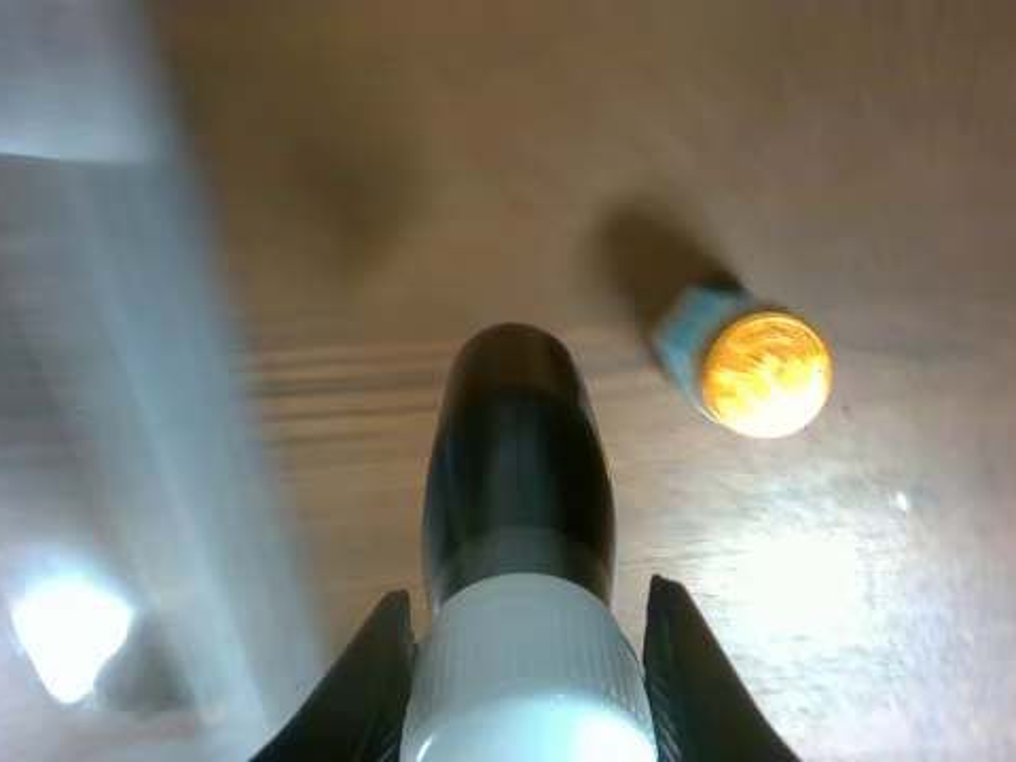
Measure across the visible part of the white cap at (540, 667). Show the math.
True size: about 2.4 cm
Endpoints: (415, 667), (640, 667)
Apparent size = 640 - 415 = 225 px
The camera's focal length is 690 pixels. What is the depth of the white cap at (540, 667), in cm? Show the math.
Distance from the camera = focal length * true size / apparent size = 690 * 2.4 / 225 = 7.4 cm
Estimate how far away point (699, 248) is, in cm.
24.4
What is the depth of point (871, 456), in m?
0.27
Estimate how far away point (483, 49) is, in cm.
22.4
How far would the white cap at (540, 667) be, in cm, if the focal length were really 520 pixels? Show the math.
Distance from the camera = focal length * true size / apparent size = 520 * 2.4 / 225 = 5.5 cm
